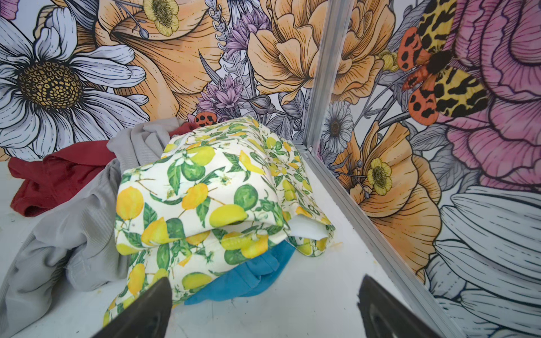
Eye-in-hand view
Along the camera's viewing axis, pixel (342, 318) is 21 centimeters out.
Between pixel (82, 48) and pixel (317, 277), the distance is 54 centimeters.
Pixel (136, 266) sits 18 centimeters from the camera.
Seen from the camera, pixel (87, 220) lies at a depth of 18 centimeters.
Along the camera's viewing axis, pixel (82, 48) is 35 centimeters out.
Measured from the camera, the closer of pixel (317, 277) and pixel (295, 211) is pixel (295, 211).
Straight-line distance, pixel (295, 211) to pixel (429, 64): 27 centimeters.
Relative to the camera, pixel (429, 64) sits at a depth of 26 centimeters.
